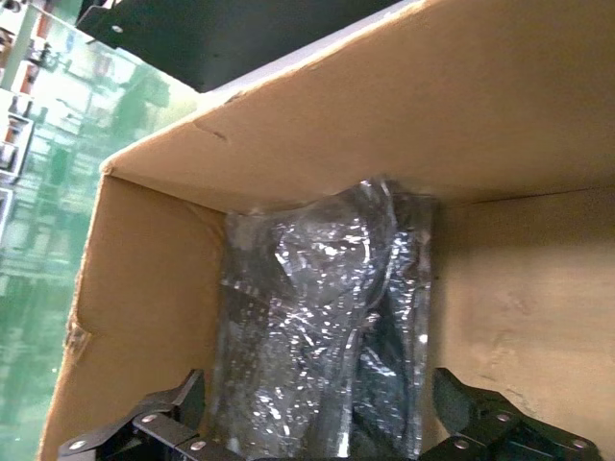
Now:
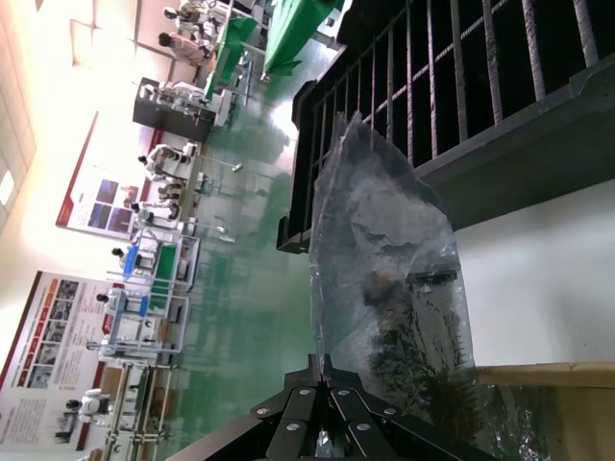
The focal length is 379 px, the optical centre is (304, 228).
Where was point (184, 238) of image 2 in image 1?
[12, 118]
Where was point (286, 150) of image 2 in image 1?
hidden
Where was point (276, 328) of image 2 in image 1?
hidden
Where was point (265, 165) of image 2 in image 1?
hidden
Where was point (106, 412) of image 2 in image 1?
out of view
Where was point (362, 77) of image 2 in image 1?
out of view
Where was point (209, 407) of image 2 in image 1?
[32, 316]
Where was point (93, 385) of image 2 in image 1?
out of view
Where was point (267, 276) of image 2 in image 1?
hidden
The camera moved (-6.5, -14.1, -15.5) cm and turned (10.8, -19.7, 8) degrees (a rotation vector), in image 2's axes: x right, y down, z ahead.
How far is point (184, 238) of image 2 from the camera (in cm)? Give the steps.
Same point in image 1: (12, 118)
Lens distortion: small
Without the rotation = (12, 118) rotated by (-10.8, 19.7, -8) degrees = (181, 230)
Parallax in y = 230 - 238 = -8 px, too small to triangulate
Depth by eye ≈ 677.6 cm
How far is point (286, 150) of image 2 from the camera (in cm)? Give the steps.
Same point in image 1: hidden, so can't triangulate
Depth by eye ≈ 374.4 cm
